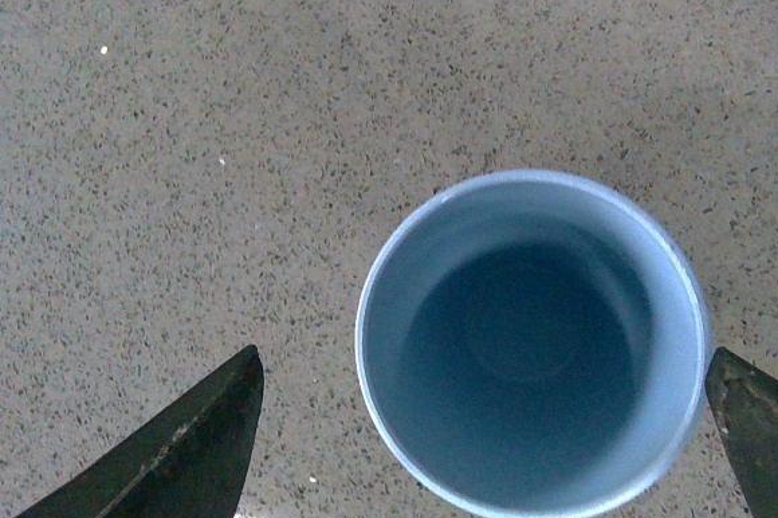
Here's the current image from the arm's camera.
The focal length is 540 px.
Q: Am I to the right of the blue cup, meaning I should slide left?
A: No.
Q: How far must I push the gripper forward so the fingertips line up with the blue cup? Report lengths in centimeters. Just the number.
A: 9.3
